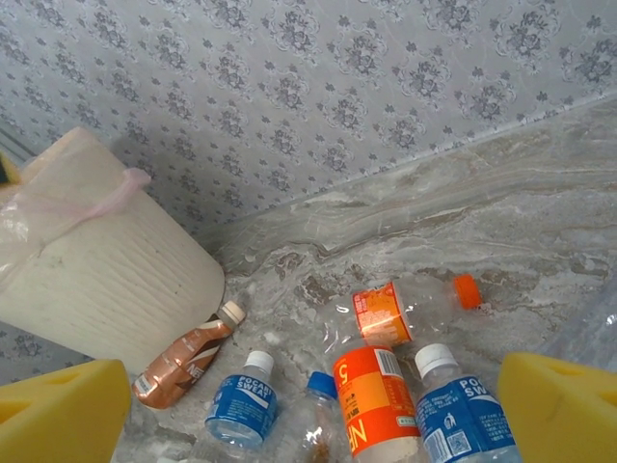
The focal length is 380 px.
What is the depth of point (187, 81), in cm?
55.1
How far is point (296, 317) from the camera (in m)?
0.48
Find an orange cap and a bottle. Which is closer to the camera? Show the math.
Orange cap: at (466, 286), depth ≈ 33.6 cm
Bottle: at (461, 419), depth ≈ 24.3 cm
Comparison: 24.3 < 33.6
Answer: bottle
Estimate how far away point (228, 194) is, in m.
0.72
